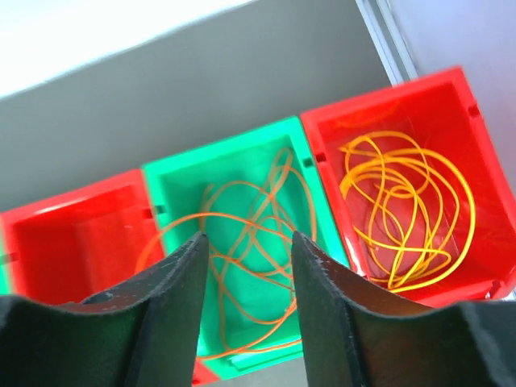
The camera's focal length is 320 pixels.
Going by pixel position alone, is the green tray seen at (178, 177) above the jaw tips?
yes

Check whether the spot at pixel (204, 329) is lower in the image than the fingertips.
yes

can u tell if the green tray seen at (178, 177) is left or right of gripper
left

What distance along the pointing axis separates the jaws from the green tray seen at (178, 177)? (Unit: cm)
9.3

